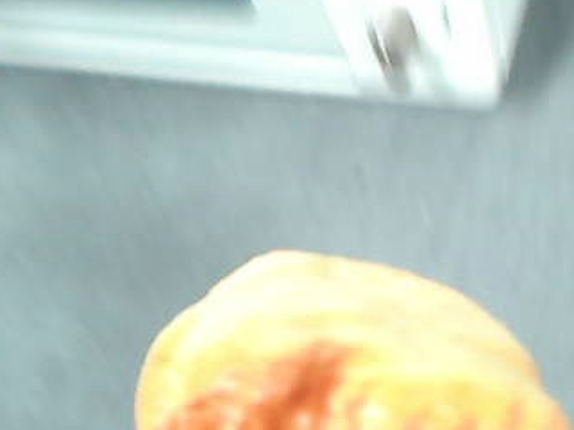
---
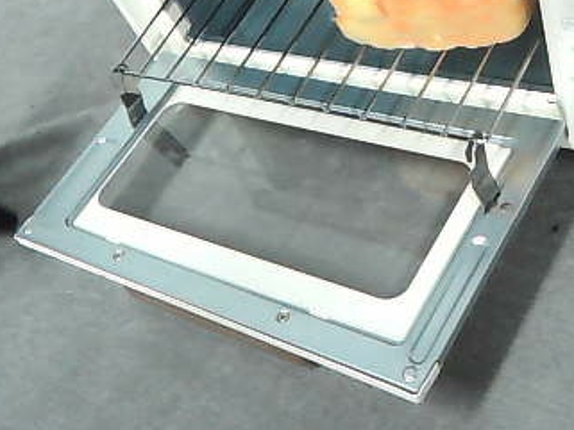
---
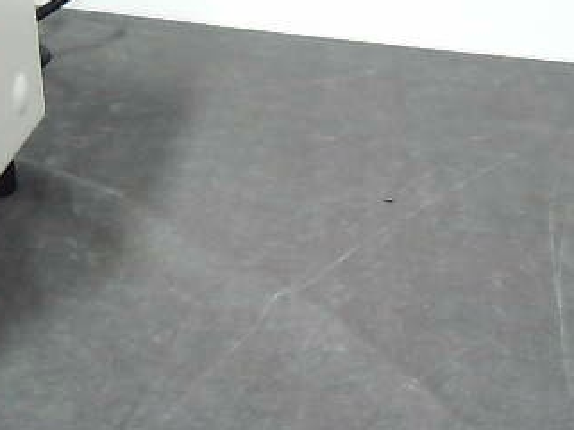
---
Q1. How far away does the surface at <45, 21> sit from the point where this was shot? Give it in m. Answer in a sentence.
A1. The distance from the camera to the surface at <45, 21> is 0.658 meters.

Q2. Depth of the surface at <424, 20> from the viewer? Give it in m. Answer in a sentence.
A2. The surface at <424, 20> appears at a camera distance of 0.691 meters.

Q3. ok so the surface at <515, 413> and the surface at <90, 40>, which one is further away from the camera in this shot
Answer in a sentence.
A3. Of the pair the surface at <515, 413> and the surface at <90, 40>, the one farther out is the surface at <90, 40>.

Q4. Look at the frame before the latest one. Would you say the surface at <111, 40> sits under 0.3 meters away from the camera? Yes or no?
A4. No.

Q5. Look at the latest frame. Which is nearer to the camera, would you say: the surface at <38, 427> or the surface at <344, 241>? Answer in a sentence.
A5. Of the surface at <38, 427> and the surface at <344, 241>, nearest the camera position is the surface at <38, 427>.

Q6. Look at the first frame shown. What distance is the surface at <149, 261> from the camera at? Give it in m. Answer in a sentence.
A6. The distance from the camera to the surface at <149, 261> is 0.400 meters.

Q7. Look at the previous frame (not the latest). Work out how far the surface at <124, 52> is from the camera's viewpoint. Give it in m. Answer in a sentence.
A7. Seen from the camera, the surface at <124, 52> lies at a depth of 0.661 meters.

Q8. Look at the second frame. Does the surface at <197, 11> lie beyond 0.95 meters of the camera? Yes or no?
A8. No.

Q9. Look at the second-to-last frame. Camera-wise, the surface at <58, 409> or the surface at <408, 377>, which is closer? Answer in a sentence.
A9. Between the surface at <408, 377> and the surface at <58, 409>, the nearer to the camera turns out to be the surface at <408, 377>.

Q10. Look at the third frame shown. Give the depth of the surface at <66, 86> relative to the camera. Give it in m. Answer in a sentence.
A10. The range from the camera to the surface at <66, 86> is 0.546 meters.

